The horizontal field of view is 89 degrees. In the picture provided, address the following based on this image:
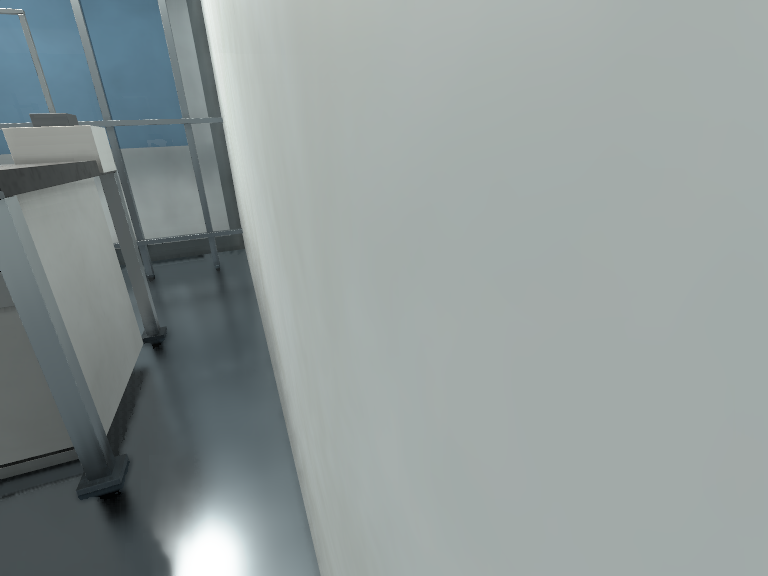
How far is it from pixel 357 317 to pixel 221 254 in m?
3.765

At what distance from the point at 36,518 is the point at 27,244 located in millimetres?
752

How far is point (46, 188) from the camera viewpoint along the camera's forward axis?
117.6 cm

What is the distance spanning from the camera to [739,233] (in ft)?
0.118

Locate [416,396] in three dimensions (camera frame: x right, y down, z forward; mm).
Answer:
(10, 34, 121)

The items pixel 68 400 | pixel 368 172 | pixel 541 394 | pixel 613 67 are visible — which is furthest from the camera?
pixel 68 400

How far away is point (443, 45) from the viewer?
0.075 metres

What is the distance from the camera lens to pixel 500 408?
78 mm

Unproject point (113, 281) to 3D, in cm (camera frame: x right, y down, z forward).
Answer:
(-112.0, -2.7, 161.8)

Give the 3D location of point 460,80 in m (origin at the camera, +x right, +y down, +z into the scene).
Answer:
(0.014, -0.038, 0.072)

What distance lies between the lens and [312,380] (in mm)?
376

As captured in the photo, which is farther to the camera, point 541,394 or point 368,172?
point 368,172

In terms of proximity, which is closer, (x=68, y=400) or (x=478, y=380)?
(x=478, y=380)

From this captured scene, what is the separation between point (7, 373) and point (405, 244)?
1.492m

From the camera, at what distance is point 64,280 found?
3.882 ft

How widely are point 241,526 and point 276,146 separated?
105.0cm

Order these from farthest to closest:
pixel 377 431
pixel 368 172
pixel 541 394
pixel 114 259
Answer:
pixel 114 259 → pixel 377 431 → pixel 368 172 → pixel 541 394

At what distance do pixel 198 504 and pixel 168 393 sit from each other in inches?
25.29

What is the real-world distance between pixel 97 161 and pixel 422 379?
1954 millimetres

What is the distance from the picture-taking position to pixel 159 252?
3510 mm

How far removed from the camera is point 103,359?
1.367 m

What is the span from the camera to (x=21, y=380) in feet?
3.702

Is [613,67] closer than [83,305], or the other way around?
[613,67]
